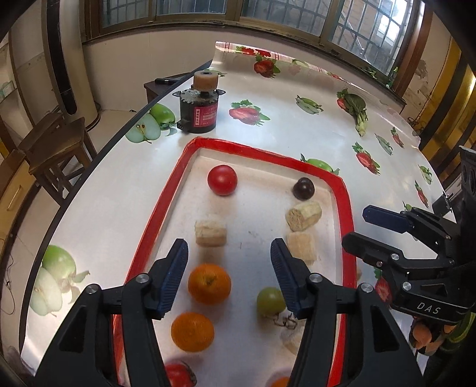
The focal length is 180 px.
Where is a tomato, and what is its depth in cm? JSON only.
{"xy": [222, 180], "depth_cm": 18.8}
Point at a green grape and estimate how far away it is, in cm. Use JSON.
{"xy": [270, 301], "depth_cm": 13.0}
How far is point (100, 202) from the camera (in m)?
0.17
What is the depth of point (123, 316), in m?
0.05
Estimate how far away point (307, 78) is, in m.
0.42
